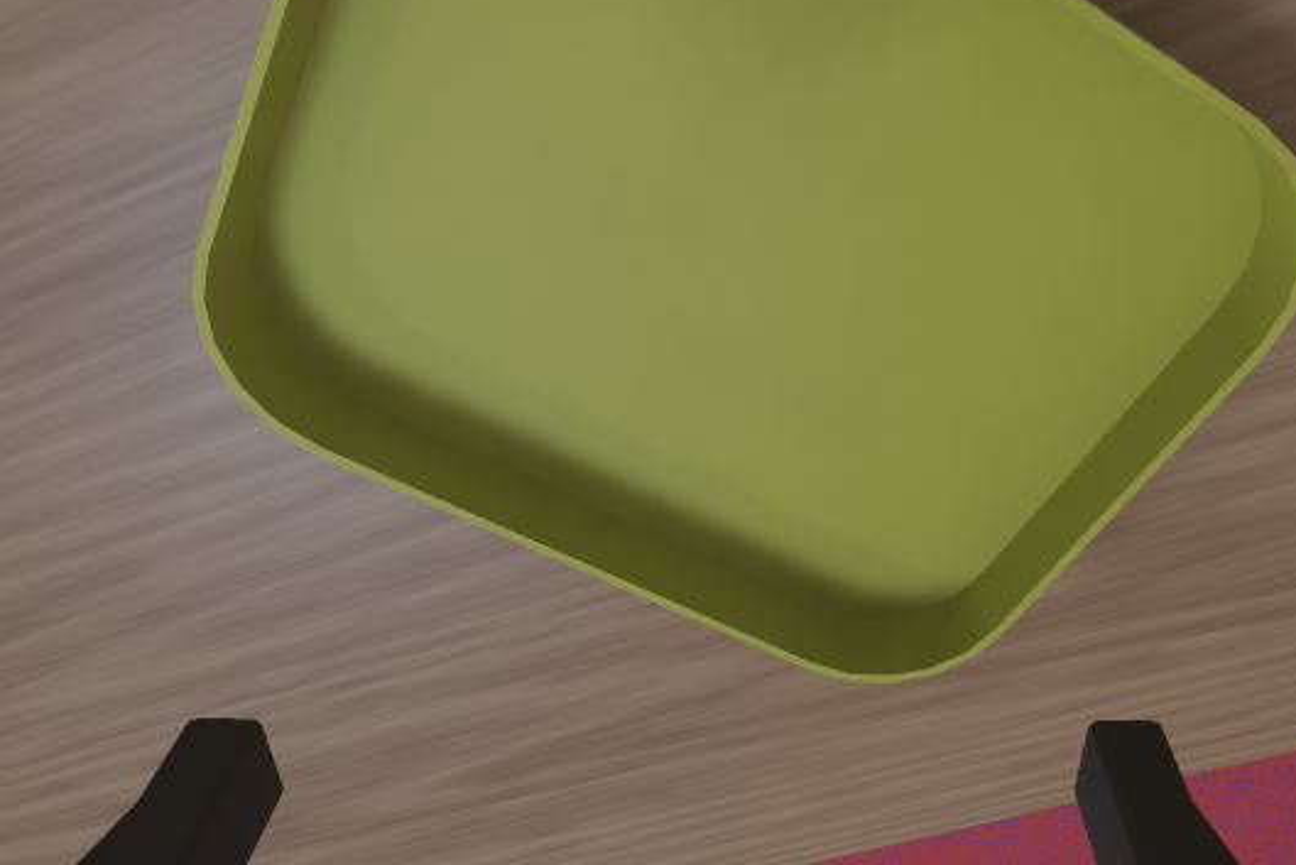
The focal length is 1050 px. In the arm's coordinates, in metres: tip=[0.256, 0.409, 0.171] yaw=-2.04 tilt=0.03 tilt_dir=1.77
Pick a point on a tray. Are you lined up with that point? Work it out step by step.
Tray: at (750, 283)
Spot straight below the gripper: (737, 283)
Gap right in the image: about 0.003 m
Gap up in the image: about 0.000 m
Image right, in the arm's axes = (cos(yaw), sin(yaw)) = (cos(-2.04), sin(-2.04)) = (-0.452, -0.892)
Image up, in the arm's axes = (-sin(yaw), cos(yaw)) = (0.892, -0.452)
Move = gap right * image right + gap up * image up = 0.003 * (-0.452, -0.892) + 0.000 * (0.892, -0.452) = (-0.001, -0.003) m
New position = tip + move = (0.256, 0.409) + (-0.001, -0.003) = (0.255, 0.406) m
Length of the move = sqrt((-0.001)^2 + (-0.003)^2) = 0.003 m
Lined up (within 0.02 m)? 0.003 < 0.02, so yes
